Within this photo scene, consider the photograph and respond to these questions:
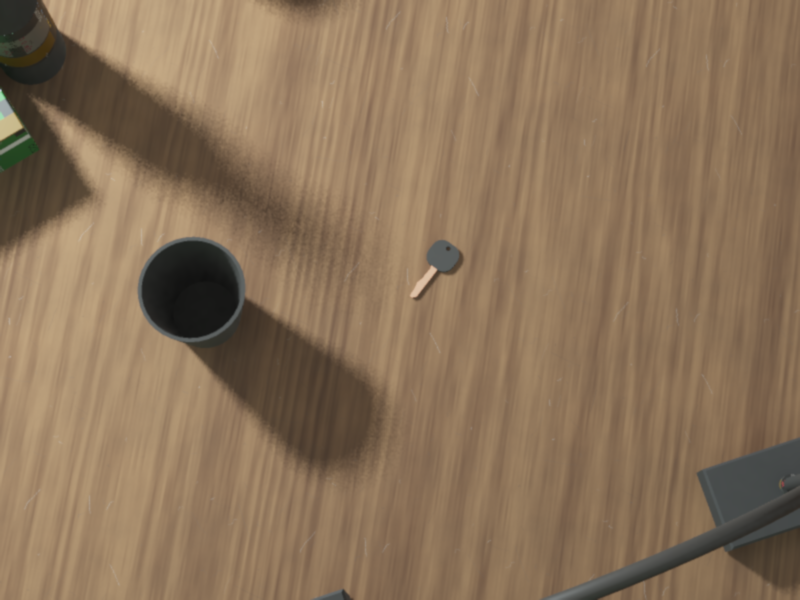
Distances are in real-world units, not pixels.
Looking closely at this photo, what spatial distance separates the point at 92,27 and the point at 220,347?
313 mm

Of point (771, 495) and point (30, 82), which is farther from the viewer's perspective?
point (30, 82)

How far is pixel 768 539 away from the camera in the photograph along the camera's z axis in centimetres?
131.4

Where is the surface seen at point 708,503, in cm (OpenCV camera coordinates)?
(25.5, 16.8, 131.4)

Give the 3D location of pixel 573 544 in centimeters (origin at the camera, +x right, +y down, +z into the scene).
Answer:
(14.3, 20.2, 131.3)

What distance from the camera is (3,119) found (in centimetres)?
132.8

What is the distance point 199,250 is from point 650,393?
39.6 cm

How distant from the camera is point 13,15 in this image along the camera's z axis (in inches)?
49.73

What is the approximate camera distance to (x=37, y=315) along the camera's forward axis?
135.4cm

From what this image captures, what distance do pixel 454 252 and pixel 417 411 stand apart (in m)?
0.141

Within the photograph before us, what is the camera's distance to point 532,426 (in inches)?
52.52

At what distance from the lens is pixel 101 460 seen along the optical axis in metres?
1.328

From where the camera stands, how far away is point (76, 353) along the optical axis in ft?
4.420

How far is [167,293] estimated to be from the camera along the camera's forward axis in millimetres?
1328

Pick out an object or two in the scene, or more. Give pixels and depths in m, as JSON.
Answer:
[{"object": "key", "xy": [437, 262], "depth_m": 1.361}]

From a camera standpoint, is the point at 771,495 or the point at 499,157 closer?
the point at 771,495

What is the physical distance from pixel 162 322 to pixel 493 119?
1.119 feet
